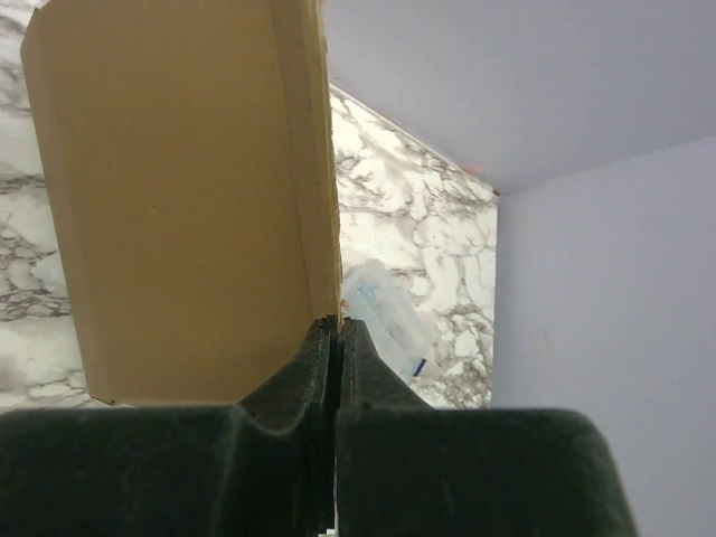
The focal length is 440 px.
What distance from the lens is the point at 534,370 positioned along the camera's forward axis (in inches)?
26.41

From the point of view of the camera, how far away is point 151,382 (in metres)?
0.20

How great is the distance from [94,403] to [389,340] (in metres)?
0.29

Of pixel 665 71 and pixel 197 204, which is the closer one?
pixel 197 204

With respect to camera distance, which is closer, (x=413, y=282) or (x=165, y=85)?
(x=165, y=85)

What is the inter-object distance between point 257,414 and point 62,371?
1.094 ft

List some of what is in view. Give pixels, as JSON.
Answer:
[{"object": "clear plastic bag", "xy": [386, 308]}]

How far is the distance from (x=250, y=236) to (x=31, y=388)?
0.26 metres

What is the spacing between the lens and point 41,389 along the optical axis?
0.32m

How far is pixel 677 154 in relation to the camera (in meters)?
0.60

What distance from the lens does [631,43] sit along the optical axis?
0.46 m

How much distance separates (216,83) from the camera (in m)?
0.16

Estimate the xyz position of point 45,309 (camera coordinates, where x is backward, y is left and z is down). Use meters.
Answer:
(-0.325, 0.237, 0.028)

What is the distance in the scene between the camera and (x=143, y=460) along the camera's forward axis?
32mm

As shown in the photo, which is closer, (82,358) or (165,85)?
(165,85)

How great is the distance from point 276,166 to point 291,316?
0.185 feet

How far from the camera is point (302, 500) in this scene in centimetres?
6.3

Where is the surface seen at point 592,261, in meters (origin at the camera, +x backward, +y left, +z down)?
(-0.651, -0.345, -0.016)
